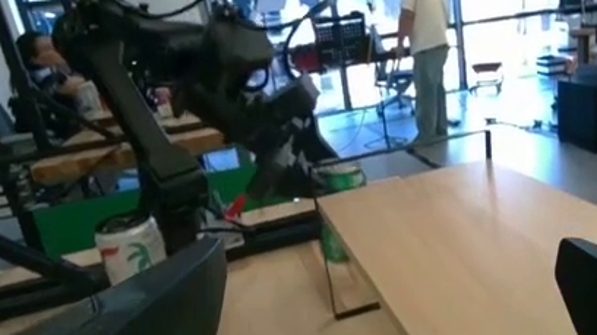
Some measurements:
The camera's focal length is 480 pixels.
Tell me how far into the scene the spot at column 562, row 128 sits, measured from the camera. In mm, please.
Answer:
3409 mm
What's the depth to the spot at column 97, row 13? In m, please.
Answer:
0.654 m
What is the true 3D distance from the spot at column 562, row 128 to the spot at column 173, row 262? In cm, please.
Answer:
390.2 cm
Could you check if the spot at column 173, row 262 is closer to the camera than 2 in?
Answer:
No
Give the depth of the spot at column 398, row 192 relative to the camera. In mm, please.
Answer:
459 mm
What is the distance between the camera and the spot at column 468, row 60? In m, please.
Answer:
4.483 m
